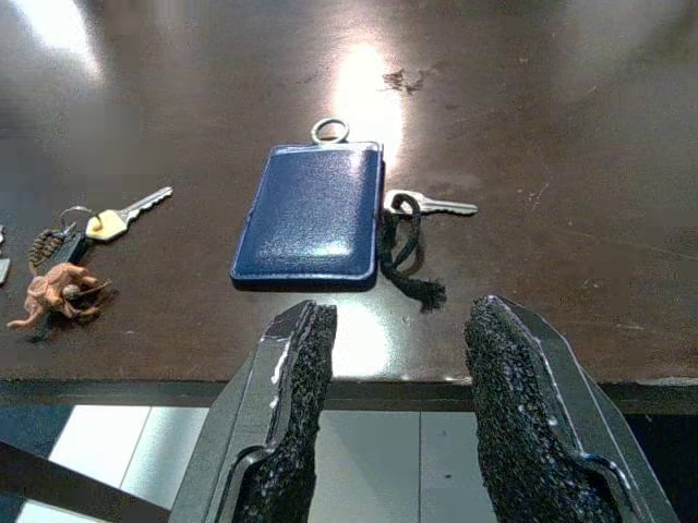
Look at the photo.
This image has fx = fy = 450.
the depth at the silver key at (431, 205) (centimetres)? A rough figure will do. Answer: 24cm.
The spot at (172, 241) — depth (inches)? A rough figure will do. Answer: 9in.
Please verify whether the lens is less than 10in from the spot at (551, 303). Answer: Yes.
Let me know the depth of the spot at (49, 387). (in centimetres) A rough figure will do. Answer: 20cm.
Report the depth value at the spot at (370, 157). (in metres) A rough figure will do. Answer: 0.25m.
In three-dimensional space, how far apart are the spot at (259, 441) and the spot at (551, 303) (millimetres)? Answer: 160mm.
